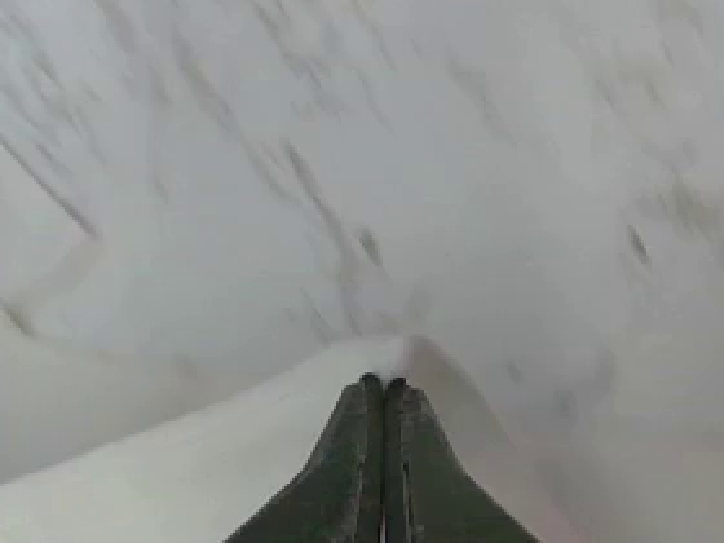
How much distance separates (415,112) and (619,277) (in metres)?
0.134

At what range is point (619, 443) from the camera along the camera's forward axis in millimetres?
438

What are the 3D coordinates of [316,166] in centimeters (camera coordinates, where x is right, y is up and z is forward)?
(-2.3, 5.4, 51.9)

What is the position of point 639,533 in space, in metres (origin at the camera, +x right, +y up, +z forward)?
(0.118, -0.112, 0.425)

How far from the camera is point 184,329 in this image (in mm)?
514

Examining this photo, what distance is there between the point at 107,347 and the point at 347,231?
138mm

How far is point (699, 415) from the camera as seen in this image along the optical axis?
1.418ft

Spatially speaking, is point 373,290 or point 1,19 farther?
point 1,19

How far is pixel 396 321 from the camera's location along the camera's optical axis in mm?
484

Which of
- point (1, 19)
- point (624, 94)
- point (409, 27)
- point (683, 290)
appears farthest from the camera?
point (1, 19)

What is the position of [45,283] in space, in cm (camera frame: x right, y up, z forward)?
(-16.8, -0.6, 54.5)

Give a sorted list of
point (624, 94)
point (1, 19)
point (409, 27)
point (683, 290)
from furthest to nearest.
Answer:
1. point (1, 19)
2. point (409, 27)
3. point (624, 94)
4. point (683, 290)

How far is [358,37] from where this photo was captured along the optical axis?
1.753ft

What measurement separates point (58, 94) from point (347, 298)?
0.219 metres

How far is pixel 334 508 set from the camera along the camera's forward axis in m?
0.098

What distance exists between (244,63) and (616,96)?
0.656 ft

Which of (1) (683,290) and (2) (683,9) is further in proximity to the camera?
(2) (683,9)

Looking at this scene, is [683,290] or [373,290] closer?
[683,290]

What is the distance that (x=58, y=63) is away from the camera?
0.586m

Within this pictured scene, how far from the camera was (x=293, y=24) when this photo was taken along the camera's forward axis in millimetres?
549

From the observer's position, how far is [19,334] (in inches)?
21.25

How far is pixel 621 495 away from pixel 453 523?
1.185ft

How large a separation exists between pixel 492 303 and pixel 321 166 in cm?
11.6
